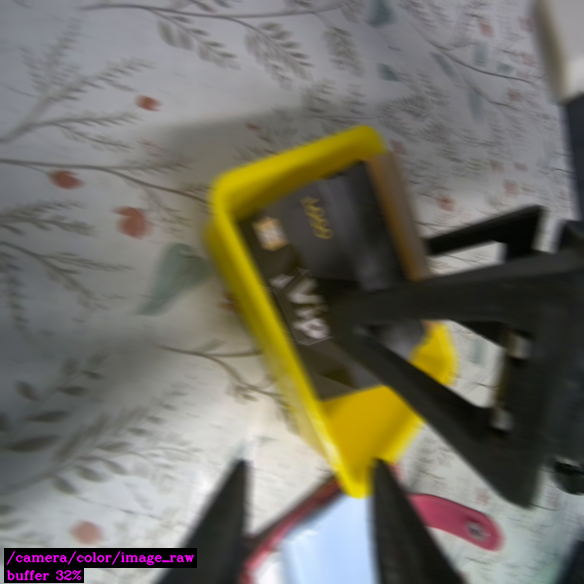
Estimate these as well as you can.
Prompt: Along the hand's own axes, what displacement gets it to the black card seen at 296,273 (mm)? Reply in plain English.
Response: That's 3 mm left, 33 mm up and 64 mm forward.

